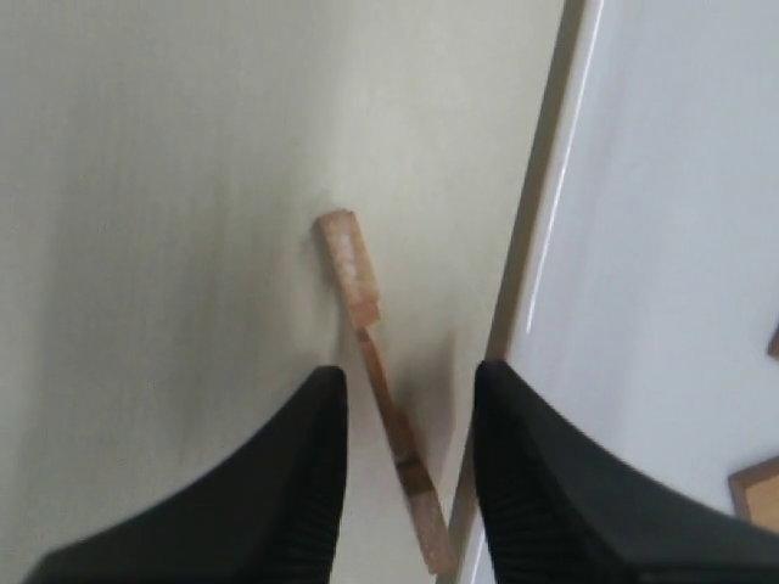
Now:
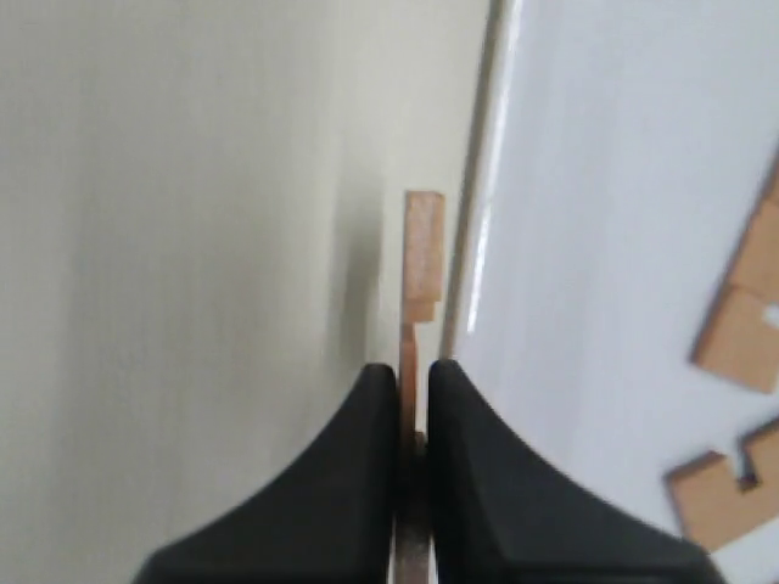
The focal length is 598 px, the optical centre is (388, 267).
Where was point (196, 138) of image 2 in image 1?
[252, 28]
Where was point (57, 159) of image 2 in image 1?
[90, 33]
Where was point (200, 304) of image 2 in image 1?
[235, 223]
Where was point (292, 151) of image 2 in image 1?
[359, 59]
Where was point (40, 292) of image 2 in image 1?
[55, 186]
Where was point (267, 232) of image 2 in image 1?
[319, 151]
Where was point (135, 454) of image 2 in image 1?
[145, 383]
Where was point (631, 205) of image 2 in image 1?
[725, 171]
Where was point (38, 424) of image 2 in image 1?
[38, 336]
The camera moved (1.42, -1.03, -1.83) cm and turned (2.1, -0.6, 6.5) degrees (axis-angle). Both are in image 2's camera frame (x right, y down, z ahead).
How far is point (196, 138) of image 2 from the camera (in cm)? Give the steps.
Same point in image 1: (252, 28)
Lens distortion: small
Without the rotation = (252, 28) rotated by (-2.1, 0.6, -6.5) degrees = (236, 70)
Disparity in y = 70 - 138 = -68 px
Pixels from centre = 70 - 267 = -197 px
Depth = (focal length * move down - pixels from centre * move ahead) / disparity = (598 * (-1.03) - (-197) * (-1.83)) / (-68) = (-615.94 - 360.51) / (-68) = -976.45 / (-68) = 14.4 cm
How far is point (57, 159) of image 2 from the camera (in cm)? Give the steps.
Same point in image 1: (90, 33)
Lens distortion: small
Without the rotation = (90, 33) rotated by (-2.1, 0.6, -6.5) degrees = (79, 93)
Disparity in y = 93 - 159 = -66 px
Pixels from centre = 93 - 267 = -174 px
Depth = (focal length * move down - pixels from centre * move ahead) / disparity = (598 * (-1.03) - (-174) * (-1.83)) / (-66) = (-615.94 - 318.42) / (-66) = -934.36 / (-66) = 14.2 cm
